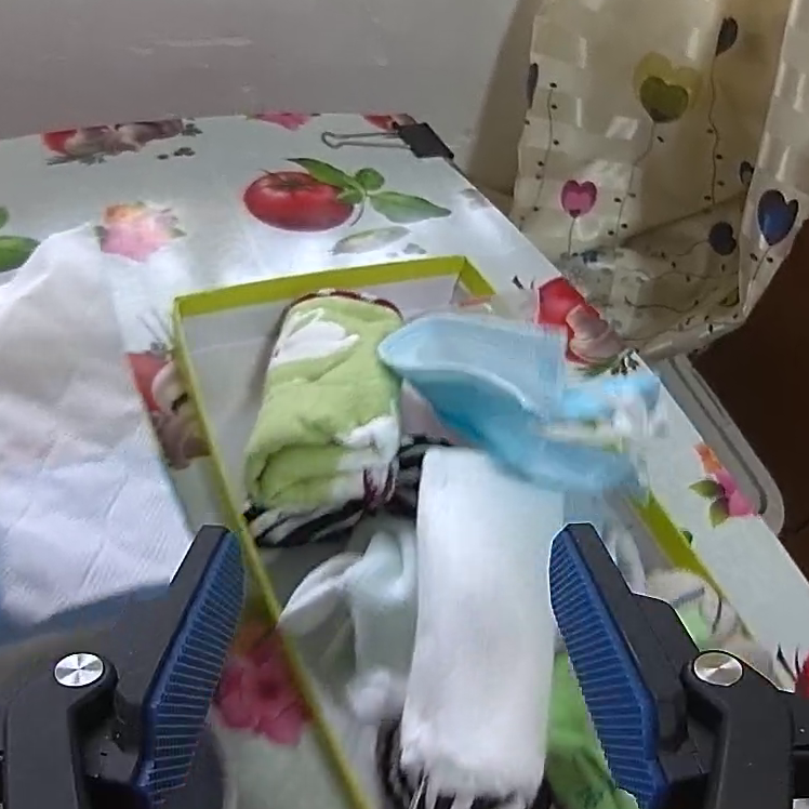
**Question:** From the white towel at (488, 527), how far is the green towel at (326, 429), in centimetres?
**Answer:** About 6cm

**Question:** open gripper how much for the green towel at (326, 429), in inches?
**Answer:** About 2in

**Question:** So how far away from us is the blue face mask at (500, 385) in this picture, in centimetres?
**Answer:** About 19cm

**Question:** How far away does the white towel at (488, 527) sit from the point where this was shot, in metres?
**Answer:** About 0.18m

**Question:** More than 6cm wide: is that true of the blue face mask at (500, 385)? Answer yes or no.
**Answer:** No

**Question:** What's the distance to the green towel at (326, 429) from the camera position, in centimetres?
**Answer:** About 20cm

